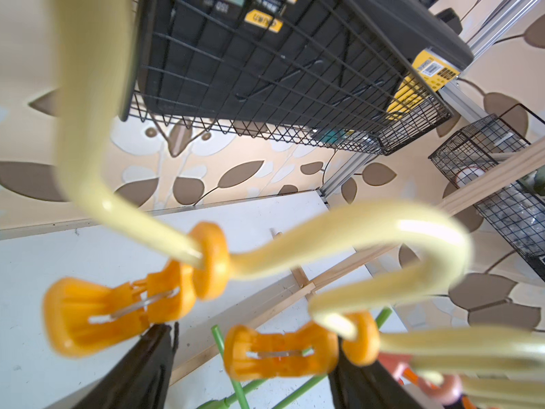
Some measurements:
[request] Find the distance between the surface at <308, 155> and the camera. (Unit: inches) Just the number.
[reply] 24.3
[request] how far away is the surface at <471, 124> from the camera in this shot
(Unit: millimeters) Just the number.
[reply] 538
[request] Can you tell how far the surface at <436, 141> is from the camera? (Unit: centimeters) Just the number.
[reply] 65.3
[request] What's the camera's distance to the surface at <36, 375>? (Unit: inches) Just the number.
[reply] 9.5
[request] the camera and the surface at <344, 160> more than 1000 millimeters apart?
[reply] no
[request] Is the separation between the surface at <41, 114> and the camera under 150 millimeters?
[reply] no
